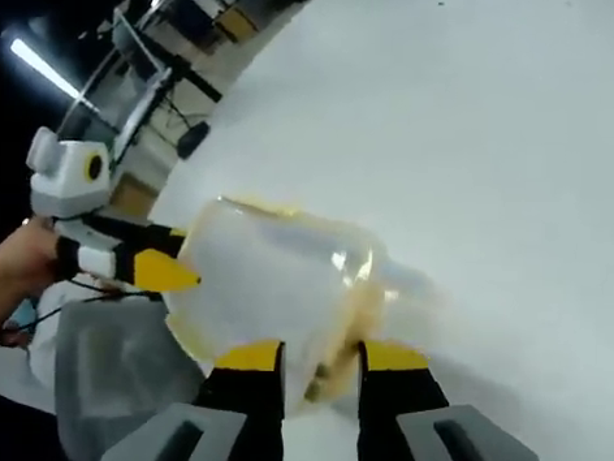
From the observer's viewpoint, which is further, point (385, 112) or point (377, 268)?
point (385, 112)

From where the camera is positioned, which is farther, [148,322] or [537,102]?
[148,322]

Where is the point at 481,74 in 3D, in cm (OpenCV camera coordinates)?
(17.5, -15.4, 20.2)

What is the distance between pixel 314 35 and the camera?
475mm

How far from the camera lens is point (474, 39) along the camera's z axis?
0.223 meters

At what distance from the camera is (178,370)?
0.940 ft

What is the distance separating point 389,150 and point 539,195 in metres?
0.139

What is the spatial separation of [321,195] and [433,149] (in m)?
0.114

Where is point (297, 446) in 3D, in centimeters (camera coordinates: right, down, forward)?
(-1.0, 17.8, 17.6)

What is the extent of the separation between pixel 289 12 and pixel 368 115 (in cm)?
453.4

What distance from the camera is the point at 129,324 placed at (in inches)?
12.31

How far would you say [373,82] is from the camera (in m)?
0.291

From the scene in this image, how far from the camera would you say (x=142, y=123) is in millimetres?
573

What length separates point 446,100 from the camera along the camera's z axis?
218mm

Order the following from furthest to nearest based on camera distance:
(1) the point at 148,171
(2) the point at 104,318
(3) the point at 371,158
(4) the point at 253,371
(1) the point at 148,171 > (2) the point at 104,318 > (3) the point at 371,158 > (4) the point at 253,371

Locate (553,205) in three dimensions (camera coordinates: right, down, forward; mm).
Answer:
(169, -14, 132)

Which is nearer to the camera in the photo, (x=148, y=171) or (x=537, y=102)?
(x=537, y=102)

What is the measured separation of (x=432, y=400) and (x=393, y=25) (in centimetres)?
46.4

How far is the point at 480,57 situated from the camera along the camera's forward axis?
0.685 feet

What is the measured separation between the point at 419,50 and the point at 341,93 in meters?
0.119

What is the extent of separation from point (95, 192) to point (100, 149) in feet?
0.130

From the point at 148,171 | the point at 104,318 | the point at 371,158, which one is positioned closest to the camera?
the point at 371,158

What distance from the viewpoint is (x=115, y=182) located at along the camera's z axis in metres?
1.479
